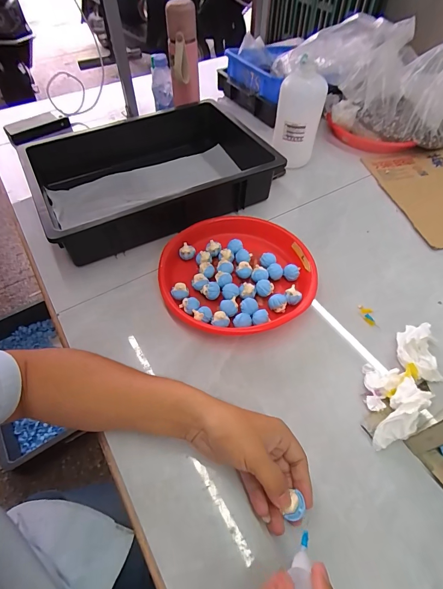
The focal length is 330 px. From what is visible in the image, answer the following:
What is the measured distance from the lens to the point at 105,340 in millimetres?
497

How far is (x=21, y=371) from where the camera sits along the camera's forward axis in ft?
1.221

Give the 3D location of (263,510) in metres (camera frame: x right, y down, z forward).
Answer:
(0.042, 0.224, 0.335)

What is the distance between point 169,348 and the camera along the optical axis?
48.3 cm

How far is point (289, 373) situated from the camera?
0.462m

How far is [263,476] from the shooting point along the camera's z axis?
320mm

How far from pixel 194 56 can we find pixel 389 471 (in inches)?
33.67

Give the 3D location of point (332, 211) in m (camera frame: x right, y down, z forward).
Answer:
(0.222, -0.168, 0.675)

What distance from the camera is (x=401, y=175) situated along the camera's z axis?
2.455 feet

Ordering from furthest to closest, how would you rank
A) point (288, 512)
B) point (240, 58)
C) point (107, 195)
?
point (240, 58) > point (107, 195) > point (288, 512)

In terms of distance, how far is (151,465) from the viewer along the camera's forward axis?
0.388m

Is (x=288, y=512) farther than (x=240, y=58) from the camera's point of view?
No

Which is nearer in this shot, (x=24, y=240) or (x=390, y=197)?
(x=24, y=240)

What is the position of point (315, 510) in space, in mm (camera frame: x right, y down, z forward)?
(104, 241, 362)

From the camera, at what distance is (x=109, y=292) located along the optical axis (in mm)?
546

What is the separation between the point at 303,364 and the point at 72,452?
0.920m

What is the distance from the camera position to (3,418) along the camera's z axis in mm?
359

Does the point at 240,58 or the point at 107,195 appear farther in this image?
the point at 240,58

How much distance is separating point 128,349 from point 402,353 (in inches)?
15.58

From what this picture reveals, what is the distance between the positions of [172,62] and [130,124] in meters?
0.183

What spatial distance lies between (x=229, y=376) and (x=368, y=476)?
201 millimetres

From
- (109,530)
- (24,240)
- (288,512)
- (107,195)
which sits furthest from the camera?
(107,195)

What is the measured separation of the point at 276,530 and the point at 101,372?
0.253 meters
